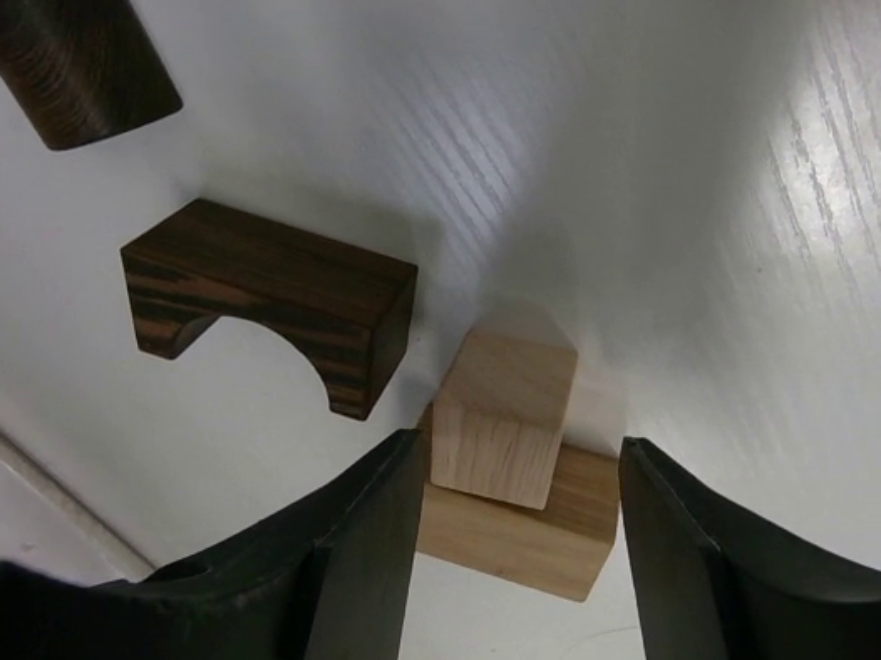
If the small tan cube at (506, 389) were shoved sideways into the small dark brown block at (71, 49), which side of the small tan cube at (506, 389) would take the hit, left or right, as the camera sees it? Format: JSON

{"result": "left"}

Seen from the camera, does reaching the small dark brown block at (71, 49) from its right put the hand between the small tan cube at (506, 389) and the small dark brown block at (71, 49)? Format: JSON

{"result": "yes"}

